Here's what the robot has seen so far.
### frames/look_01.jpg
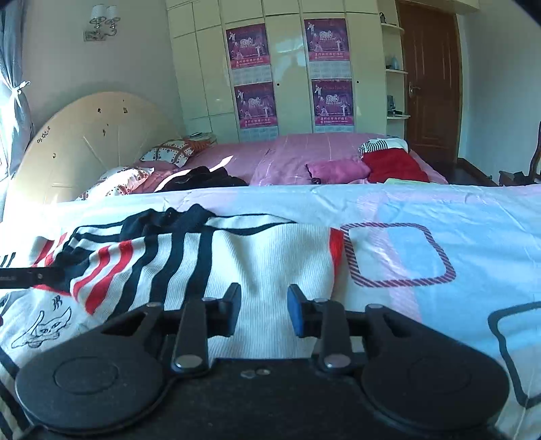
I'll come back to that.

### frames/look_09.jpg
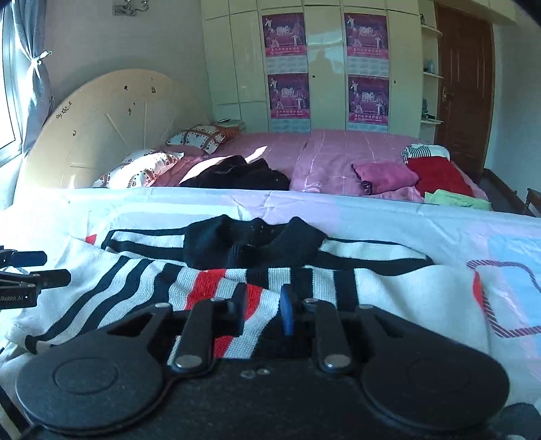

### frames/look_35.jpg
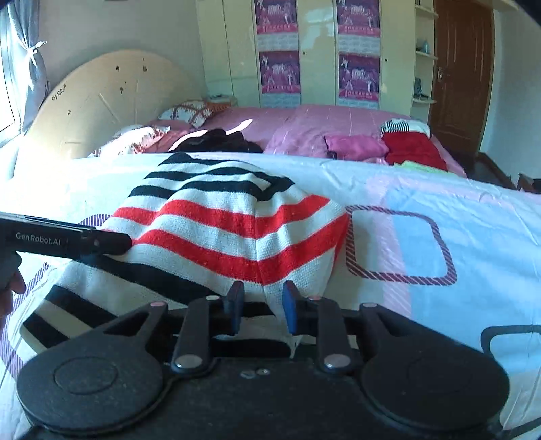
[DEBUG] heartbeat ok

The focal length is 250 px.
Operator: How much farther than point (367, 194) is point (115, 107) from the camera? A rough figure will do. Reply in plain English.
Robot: Seen from the camera, point (115, 107) lies further off than point (367, 194) by about 98 centimeters.
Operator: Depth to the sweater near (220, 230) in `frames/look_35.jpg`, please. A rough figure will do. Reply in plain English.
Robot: The depth of the sweater near (220, 230) in `frames/look_35.jpg` is 19 centimeters.
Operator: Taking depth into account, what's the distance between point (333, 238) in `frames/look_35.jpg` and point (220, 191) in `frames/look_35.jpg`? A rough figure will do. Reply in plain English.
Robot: The distance separating point (333, 238) in `frames/look_35.jpg` and point (220, 191) in `frames/look_35.jpg` is roughly 10 centimeters.
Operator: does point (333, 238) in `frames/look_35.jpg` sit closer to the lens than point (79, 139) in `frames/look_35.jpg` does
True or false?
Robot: true
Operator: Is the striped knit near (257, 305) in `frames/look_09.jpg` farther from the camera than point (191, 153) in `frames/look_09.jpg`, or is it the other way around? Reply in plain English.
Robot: Of the striped knit near (257, 305) in `frames/look_09.jpg` and point (191, 153) in `frames/look_09.jpg`, the more remote from the camera is point (191, 153) in `frames/look_09.jpg`.
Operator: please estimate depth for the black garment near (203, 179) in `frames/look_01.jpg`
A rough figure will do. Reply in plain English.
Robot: The z-distance from the camera to the black garment near (203, 179) in `frames/look_01.jpg` is 98 centimeters.
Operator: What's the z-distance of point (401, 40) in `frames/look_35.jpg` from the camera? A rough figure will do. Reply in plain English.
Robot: Looking through the camera, point (401, 40) in `frames/look_35.jpg` is about 150 centimeters away.
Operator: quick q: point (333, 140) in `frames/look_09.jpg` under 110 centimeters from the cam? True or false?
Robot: false
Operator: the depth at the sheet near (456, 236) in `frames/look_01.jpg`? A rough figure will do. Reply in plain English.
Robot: From where the picture was taken, the sheet near (456, 236) in `frames/look_01.jpg` is about 23 centimeters away.
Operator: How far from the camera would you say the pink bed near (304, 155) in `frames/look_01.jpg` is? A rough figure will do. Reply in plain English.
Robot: The camera is separated from the pink bed near (304, 155) in `frames/look_01.jpg` by 129 centimeters.
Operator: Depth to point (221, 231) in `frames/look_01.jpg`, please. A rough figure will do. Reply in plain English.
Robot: Looking through the camera, point (221, 231) in `frames/look_01.jpg` is about 27 centimeters away.
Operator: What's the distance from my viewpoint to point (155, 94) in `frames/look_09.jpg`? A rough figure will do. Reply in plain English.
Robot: Point (155, 94) in `frames/look_09.jpg` has a depth from the camera of 145 centimeters.
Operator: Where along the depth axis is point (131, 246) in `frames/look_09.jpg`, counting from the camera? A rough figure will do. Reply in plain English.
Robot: From the lens, point (131, 246) in `frames/look_09.jpg` is about 27 centimeters away.
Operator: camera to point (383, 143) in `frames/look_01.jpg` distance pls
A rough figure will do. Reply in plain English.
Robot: The camera is separated from point (383, 143) in `frames/look_01.jpg` by 121 centimeters.
